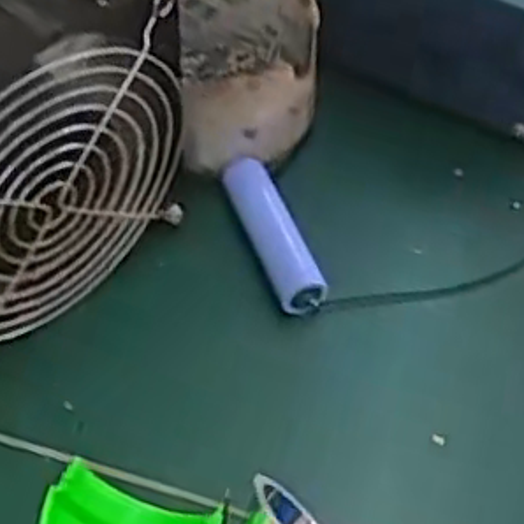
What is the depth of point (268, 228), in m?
0.384
